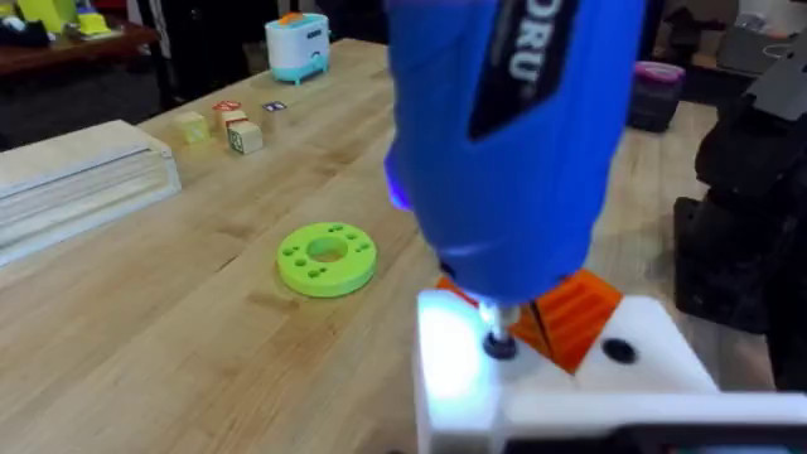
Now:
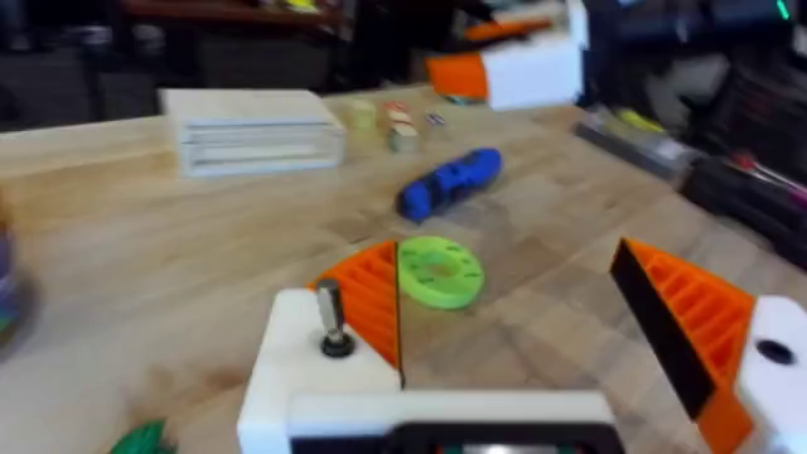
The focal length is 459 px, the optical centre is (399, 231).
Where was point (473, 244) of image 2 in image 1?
[352, 218]
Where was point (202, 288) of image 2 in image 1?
[50, 390]
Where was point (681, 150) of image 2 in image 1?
hidden
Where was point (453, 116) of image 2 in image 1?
[292, 98]
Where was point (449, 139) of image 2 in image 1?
[295, 122]
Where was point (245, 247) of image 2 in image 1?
[93, 321]
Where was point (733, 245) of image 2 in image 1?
hidden
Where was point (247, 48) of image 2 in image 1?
[58, 98]
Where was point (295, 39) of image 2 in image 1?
[111, 72]
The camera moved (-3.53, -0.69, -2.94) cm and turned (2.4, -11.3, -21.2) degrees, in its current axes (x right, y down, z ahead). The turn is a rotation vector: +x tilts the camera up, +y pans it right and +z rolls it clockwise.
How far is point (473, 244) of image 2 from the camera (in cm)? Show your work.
In image 1: (352, 218)
Lens distortion: small
Corrected for the turn = (352, 218) rotated by (-2.4, 11.3, 21.2) degrees = (445, 237)
Parallax in x = 445 - 473 = -28 px
Pixels from centre = 445 - 399 = 46 px
Depth = (focal length · move right - pixels from centre · move ahead) / parallax = (459 · (-3.53) - 46 · (-2.94)) / (-28) = (-1620.27 - (-135.24)) / (-28) = -1485.03 / (-28) = 53.0 cm
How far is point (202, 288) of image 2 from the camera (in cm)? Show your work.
In image 1: (50, 390)
Lens distortion: small
Corrected for the turn = (50, 390) rotated by (-2.4, 11.3, 21.2) degrees = (140, 284)
Parallax in x = 140 - 202 = -62 px
Pixels from centre = 140 - 399 = -259 px
Depth = (focal length · move right - pixels from centre · move ahead) / parallax = (459 · (-3.53) - (-259) · (-2.94)) / (-62) = (-1620.27 - 761.46) / (-62) = -2381.73 / (-62) = 38.4 cm
